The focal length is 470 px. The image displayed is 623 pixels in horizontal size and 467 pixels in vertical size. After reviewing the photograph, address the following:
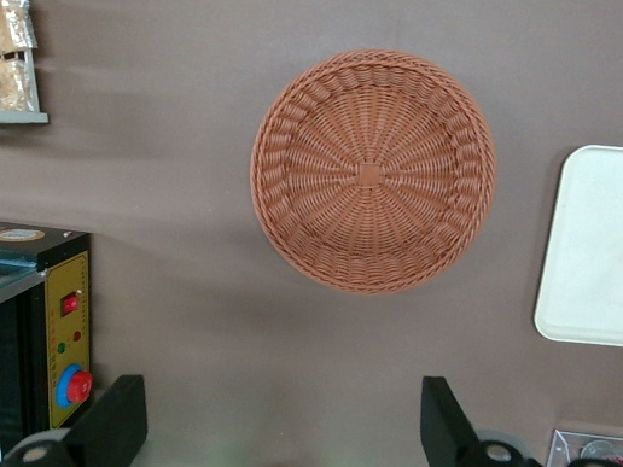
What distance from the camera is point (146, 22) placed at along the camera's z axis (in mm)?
600

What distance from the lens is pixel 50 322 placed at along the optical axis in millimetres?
588

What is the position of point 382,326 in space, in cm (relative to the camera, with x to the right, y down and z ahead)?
(10.0, 13.2, 66.1)

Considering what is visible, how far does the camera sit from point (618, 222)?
1.966 ft

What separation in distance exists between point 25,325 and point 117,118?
0.28 meters

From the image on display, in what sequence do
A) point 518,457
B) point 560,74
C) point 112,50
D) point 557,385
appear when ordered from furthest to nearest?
1. point 557,385
2. point 112,50
3. point 560,74
4. point 518,457

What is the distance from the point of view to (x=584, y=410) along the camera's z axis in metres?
0.66

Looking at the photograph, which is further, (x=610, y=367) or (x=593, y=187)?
(x=610, y=367)

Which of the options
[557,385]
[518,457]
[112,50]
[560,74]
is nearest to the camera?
[518,457]

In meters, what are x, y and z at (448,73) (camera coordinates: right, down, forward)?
(0.171, -0.201, 0.579)

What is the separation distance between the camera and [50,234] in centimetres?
63.0

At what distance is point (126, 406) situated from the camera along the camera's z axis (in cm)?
13.6

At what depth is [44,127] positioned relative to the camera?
64.2cm

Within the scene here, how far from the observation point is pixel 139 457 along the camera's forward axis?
745 mm

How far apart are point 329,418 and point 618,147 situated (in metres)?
0.54

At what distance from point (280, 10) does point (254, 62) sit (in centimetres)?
7.1

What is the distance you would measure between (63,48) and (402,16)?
440 millimetres

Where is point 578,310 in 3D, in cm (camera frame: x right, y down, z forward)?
(36.6, 10.6, 62.9)

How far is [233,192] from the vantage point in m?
0.64

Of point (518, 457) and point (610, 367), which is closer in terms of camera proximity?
point (518, 457)

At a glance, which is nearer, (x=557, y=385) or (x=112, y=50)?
(x=112, y=50)

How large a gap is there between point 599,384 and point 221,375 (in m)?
0.55

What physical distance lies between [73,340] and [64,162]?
245 mm
